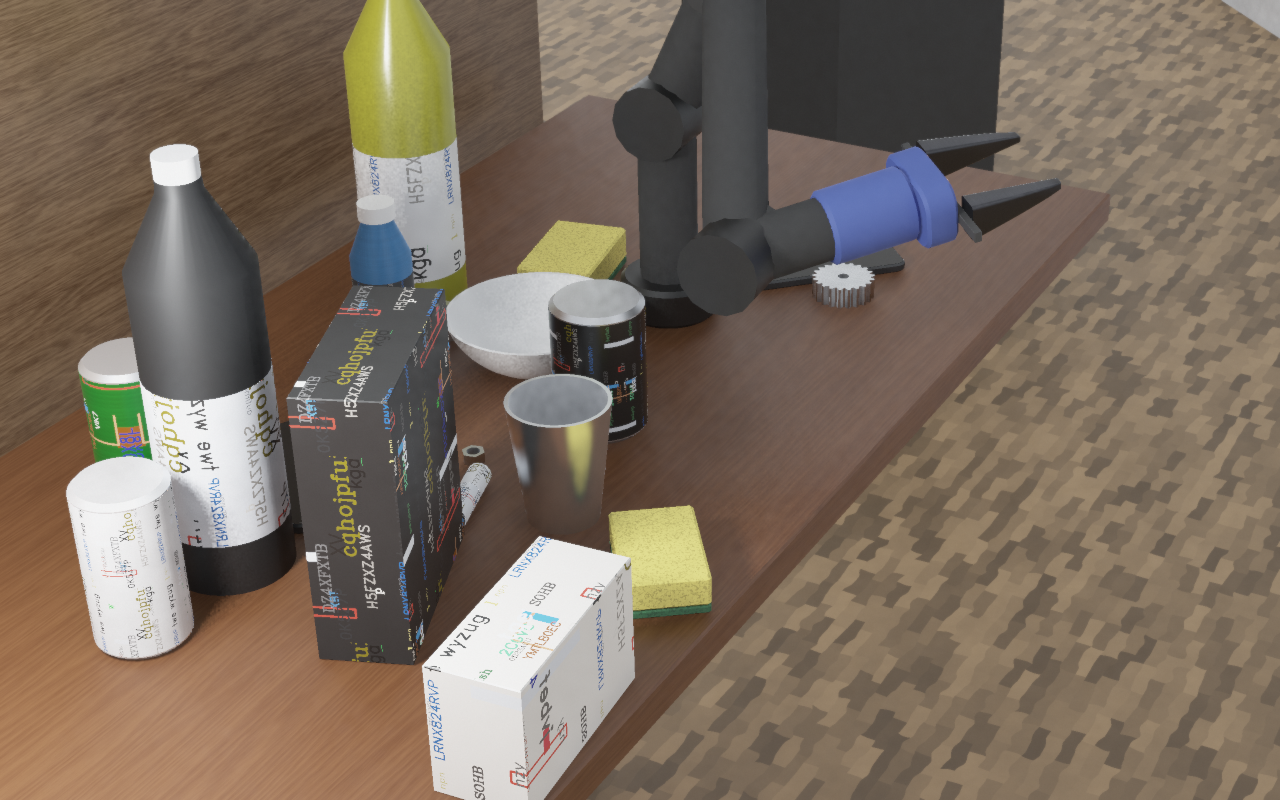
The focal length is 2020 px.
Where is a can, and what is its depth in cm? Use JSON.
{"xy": [131, 557], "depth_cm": 129.5}
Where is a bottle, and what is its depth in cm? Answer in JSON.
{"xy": [209, 382], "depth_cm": 131.9}
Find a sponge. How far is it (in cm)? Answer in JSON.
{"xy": [663, 560], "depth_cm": 137.3}
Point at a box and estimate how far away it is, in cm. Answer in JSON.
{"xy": [530, 673], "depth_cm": 116.0}
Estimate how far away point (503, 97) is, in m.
2.20
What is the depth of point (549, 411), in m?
1.47
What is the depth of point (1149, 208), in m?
4.20
